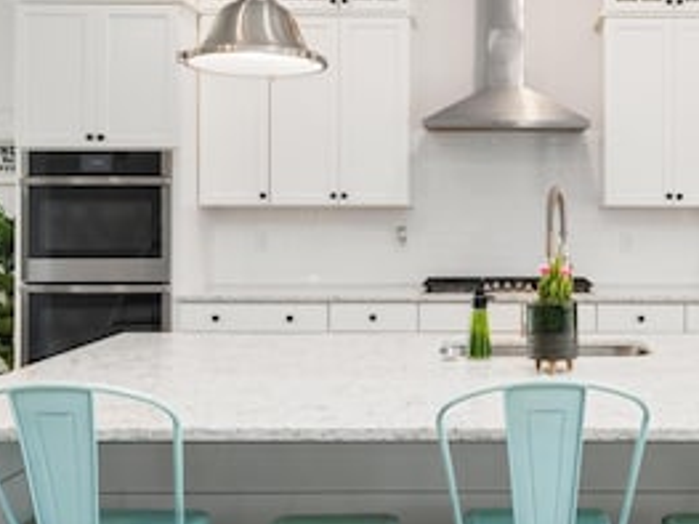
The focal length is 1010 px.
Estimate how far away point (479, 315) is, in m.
2.836
